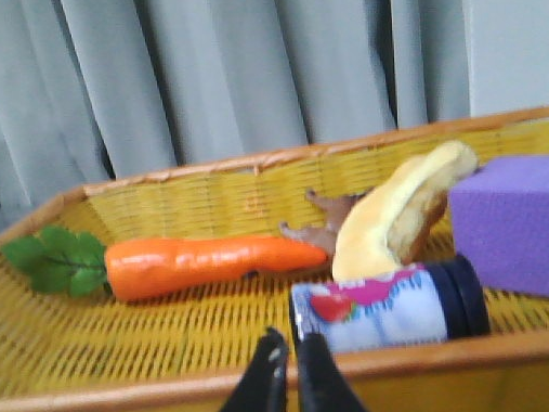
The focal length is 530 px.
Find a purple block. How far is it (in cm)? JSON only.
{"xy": [526, 216], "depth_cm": 26.2}
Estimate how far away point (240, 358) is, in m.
0.276
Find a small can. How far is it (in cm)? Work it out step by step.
Pixel: (428, 303)
Endpoints: (293, 326), (482, 292)
Span in the image = sqrt((482 - 293)^2 + (326 - 292)^2) = 192 px
Physical span: about 7.8 cm
Distance from the camera = focal length * physical span / span in the image = 530 * 7.8 / 192 = 21.5 cm
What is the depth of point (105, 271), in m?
0.348
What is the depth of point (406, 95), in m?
0.610
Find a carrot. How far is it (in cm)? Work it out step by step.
Pixel: (146, 268)
Endpoints: (108, 274), (295, 239)
Span in the image = sqrt((295 - 108)^2 + (274 - 239)^2) = 190 px
Physical span: about 12.1 cm
Distance from the camera = focal length * physical span / span in the image = 530 * 12.1 / 190 = 33.8 cm
